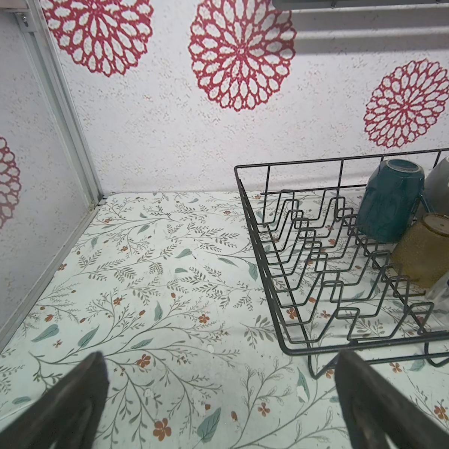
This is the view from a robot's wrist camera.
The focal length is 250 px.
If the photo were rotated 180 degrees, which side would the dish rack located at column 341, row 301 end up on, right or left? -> Left
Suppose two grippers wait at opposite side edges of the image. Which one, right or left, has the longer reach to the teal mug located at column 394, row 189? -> Left
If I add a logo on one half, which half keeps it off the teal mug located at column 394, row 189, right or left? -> Left
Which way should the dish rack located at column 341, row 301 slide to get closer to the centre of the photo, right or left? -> Left
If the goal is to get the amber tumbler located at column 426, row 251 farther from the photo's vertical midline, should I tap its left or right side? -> Left
